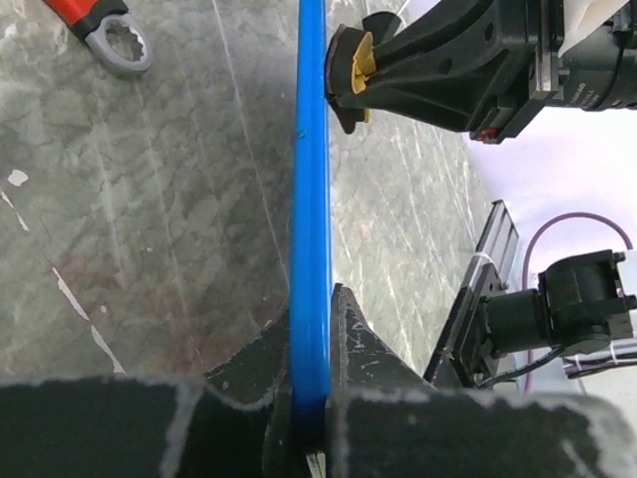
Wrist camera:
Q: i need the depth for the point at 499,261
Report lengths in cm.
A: The depth is 66.0 cm.
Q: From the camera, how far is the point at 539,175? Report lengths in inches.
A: Close to 28.2 in.
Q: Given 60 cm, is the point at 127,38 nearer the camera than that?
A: Yep
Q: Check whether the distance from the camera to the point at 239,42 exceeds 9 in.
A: Yep
